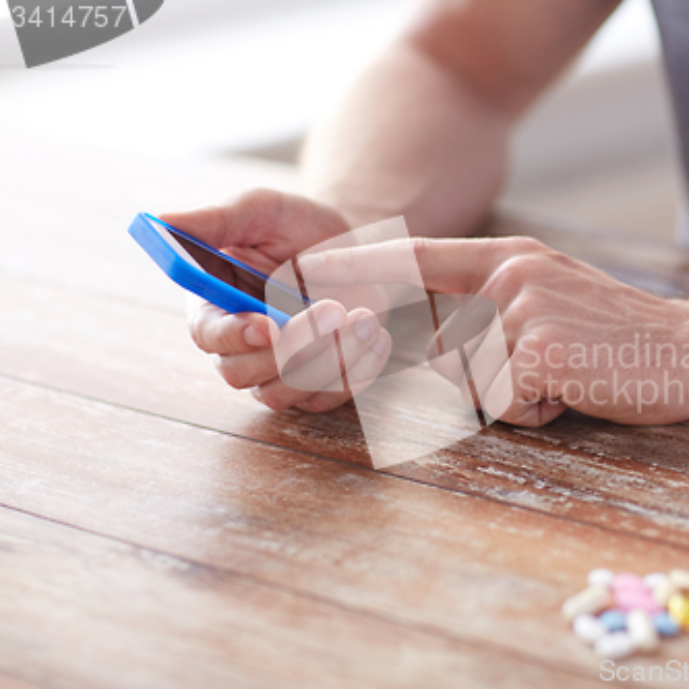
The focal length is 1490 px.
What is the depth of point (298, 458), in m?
0.64
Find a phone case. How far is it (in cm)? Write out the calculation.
Pixel: (197, 274)
Edges: (131, 228), (282, 325)
Span in pixels = √((282 - 131)² + (325 - 228)²) = 179 px
Physical span ≈ 7.6 cm
Distance = focal length · physical span / span in pixels = 1490 · 7.6 / 179 = 63.3 cm
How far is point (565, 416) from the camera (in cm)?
67.3
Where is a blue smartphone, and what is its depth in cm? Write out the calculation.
Pixel: (216, 272)
Edges: (131, 228), (298, 313)
Span in pixels = √((298 - 131)² + (313 - 228)²) = 187 px
Physical span ≈ 8.2 cm
Distance = focal length · physical span / span in pixels = 1490 · 8.2 / 187 = 65.3 cm
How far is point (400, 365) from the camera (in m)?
0.72
